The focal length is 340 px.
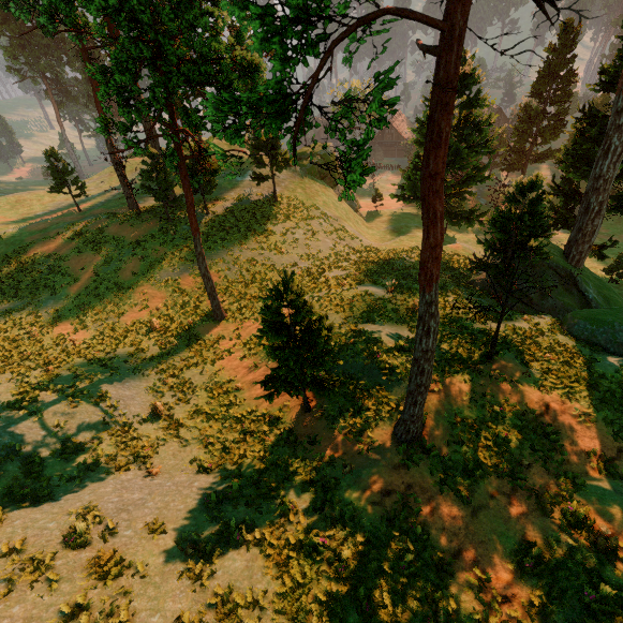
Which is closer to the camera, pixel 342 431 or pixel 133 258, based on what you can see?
pixel 342 431

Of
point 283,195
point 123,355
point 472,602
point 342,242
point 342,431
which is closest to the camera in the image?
point 472,602

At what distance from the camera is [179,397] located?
1659 centimetres

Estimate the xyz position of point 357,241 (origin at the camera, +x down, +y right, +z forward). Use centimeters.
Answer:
(-769, 505, 3809)

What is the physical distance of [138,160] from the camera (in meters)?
57.8

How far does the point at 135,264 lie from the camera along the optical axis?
26713 mm

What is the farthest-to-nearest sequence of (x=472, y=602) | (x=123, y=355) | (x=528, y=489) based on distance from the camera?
(x=123, y=355)
(x=528, y=489)
(x=472, y=602)

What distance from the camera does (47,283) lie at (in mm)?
26064

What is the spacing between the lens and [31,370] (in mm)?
16582

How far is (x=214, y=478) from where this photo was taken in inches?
455

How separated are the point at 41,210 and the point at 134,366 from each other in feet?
118

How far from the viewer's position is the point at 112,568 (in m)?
7.76

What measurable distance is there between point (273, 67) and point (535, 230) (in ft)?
72.1

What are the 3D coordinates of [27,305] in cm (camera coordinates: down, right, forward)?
(-46, -2060, 2424)

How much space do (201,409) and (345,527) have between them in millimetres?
8872

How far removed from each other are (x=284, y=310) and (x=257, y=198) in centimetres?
1974

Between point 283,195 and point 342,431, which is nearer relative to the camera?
point 342,431

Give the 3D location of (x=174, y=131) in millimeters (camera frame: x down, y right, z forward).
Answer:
(-8651, -6609, 16331)

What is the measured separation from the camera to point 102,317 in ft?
75.8

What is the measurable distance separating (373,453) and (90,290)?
79.1 ft

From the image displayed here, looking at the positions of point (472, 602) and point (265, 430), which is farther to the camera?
point (265, 430)

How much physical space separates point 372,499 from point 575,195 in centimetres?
3305

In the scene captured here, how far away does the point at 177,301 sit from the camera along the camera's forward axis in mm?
24452
